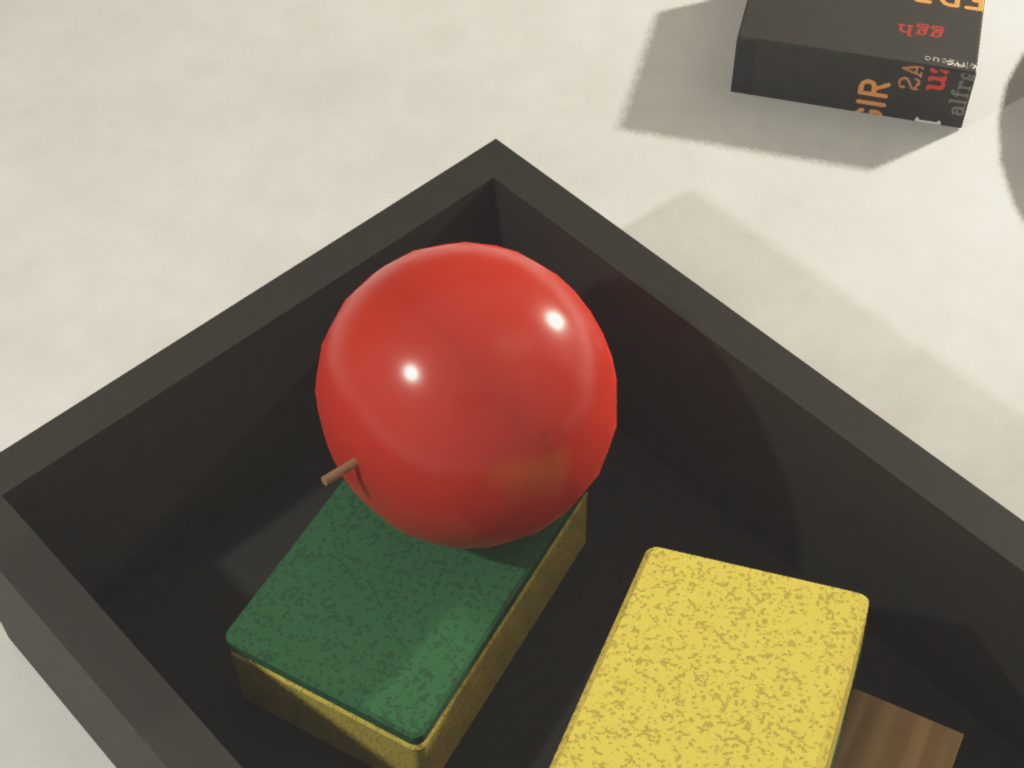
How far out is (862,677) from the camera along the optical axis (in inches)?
17.90

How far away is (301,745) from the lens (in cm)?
44.3

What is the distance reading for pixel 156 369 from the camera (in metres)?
0.438

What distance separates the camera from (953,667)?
1.445ft

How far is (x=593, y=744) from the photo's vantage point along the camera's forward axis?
0.357 metres

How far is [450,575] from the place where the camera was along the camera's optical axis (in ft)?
1.433

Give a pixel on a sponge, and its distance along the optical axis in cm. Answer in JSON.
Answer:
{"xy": [393, 630], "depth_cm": 42.6}

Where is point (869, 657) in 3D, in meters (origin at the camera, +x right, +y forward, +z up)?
(0.105, 0.459, -0.080)

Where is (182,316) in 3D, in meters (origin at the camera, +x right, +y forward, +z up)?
(-0.116, 0.551, 0.024)

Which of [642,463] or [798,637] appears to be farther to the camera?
[642,463]

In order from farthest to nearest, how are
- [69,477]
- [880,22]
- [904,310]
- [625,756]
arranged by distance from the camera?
[880,22]
[904,310]
[69,477]
[625,756]

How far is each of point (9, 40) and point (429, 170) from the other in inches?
7.64

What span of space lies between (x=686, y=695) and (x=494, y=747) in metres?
0.092

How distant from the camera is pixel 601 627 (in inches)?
18.35

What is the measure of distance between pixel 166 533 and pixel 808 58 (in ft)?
0.997

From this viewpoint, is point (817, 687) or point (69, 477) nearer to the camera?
point (817, 687)

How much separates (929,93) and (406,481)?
30.7 centimetres

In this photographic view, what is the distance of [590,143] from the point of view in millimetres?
605
